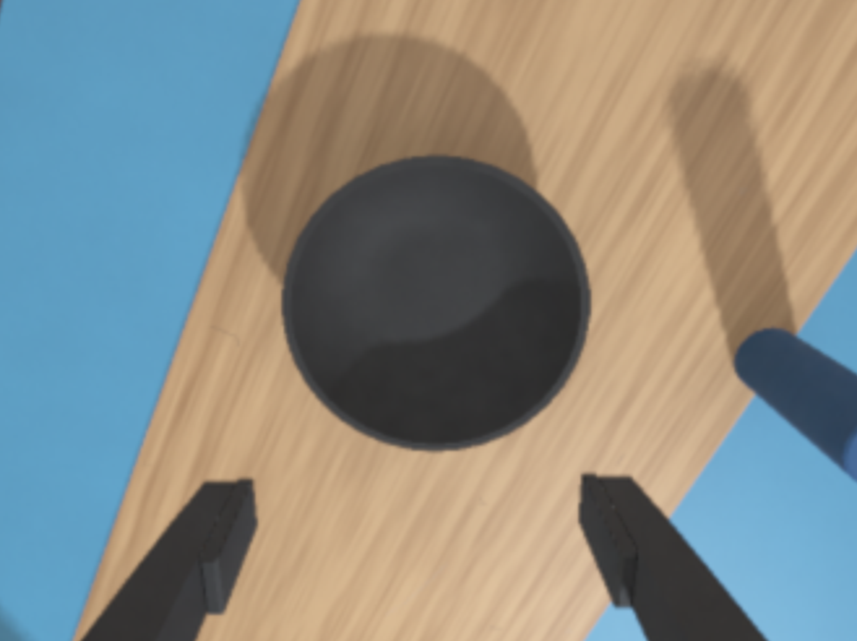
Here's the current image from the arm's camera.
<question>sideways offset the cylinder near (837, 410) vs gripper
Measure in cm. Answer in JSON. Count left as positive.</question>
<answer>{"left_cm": -11.8}</answer>
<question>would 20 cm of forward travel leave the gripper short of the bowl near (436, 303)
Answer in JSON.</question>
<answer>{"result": false}</answer>
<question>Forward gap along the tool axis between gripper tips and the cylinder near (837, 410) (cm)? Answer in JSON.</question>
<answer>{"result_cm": 8.0}</answer>
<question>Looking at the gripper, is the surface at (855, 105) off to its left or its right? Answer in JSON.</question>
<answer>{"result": "right"}</answer>
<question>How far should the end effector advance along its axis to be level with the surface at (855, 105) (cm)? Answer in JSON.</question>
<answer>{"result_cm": 13.7}</answer>
